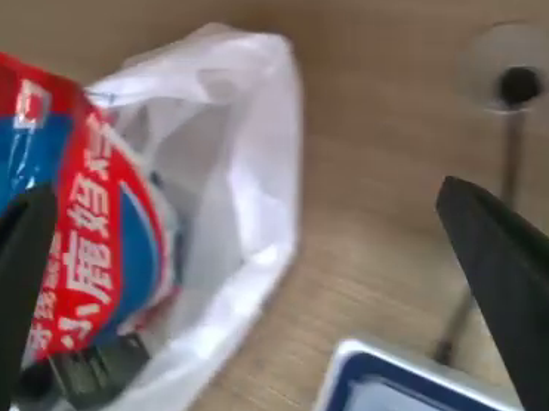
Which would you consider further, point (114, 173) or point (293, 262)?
point (293, 262)

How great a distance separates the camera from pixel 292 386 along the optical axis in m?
0.309

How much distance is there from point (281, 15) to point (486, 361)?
0.278 m

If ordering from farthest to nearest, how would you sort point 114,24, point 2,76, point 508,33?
1. point 114,24
2. point 508,33
3. point 2,76

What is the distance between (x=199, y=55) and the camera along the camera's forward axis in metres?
0.310

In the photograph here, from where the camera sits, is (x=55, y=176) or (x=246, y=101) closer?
(x=55, y=176)

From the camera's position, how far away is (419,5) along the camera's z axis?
35.0 cm

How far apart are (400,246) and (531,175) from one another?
84 mm

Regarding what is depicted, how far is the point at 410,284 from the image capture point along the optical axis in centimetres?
30.6

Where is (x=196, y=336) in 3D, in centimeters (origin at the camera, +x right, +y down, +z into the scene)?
(-4.8, 7.9, 28.6)

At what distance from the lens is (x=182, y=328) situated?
0.314 meters

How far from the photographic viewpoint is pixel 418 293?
304 mm

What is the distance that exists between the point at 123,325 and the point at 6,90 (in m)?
0.160

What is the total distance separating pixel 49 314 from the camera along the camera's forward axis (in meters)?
0.236

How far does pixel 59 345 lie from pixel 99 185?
91mm

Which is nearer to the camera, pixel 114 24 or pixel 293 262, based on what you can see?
pixel 293 262

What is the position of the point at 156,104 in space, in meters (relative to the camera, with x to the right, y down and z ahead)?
(-0.090, -0.077, 0.357)

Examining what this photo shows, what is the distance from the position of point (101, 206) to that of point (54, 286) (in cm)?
5.4

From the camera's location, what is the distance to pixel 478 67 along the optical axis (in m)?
0.327

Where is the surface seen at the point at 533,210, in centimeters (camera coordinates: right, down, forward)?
(14.7, 0.3, 29.9)

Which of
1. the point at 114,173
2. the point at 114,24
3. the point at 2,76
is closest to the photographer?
the point at 2,76

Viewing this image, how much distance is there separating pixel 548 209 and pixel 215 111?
21.9 cm

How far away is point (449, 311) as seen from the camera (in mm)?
297
